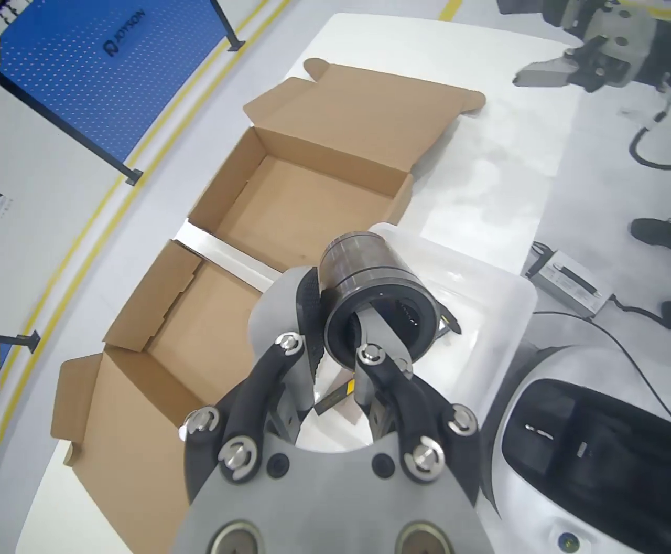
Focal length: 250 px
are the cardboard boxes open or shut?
Both cardboard boxes are open.
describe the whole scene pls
A two-fingered gripper grips a dark metallic hollow cylinder above a white bin on a white table, next to two brown cardboard boxes. A white and black robot body is at the lower right, and another gripper shows at the top right. Behind the table there's a grey floor with yellow lines and a blue perforated panel.
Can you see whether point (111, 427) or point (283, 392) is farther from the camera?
Point (111, 427).
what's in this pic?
A robot gripper is holding a hollow metal cylinder by its wall over a white plastic bin, with cardboard boxes on the white table beside it.
